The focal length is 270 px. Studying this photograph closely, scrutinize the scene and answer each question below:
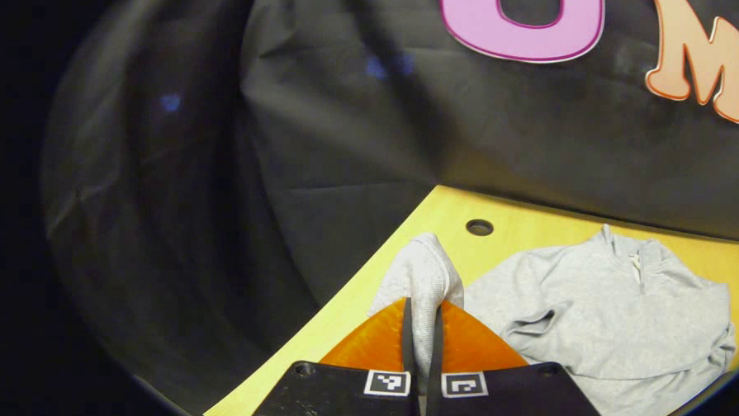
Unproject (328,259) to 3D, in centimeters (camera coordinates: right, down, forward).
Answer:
(-12.5, 17.0, 75.7)

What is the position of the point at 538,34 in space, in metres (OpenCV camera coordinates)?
(0.247, -0.311, 0.263)

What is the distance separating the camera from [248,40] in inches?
16.74

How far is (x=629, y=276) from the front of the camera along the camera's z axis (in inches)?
9.56

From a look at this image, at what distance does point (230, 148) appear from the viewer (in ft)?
1.72

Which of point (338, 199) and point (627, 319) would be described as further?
point (338, 199)

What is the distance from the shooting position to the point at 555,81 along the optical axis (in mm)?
302

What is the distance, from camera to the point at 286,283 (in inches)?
30.44

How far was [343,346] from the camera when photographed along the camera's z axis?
9.2 centimetres

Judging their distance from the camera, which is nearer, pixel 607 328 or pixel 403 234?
pixel 607 328

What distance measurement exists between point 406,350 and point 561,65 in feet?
1.53

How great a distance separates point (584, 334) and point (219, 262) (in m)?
0.68

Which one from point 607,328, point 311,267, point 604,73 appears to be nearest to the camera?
point 607,328

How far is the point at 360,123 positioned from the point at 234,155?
0.982 ft

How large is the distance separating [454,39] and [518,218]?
1.306 ft

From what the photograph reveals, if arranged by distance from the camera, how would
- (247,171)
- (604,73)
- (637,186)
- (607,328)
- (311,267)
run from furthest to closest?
1. (311,267)
2. (247,171)
3. (637,186)
4. (604,73)
5. (607,328)

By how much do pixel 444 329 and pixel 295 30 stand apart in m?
0.60

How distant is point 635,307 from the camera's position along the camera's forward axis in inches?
7.48

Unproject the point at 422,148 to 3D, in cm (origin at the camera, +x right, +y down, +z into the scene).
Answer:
(10.4, -13.7, 51.4)

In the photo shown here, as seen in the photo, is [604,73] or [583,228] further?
[583,228]

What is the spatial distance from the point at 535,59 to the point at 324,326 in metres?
0.54

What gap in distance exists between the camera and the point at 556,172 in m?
0.40

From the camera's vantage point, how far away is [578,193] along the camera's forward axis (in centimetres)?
39.8
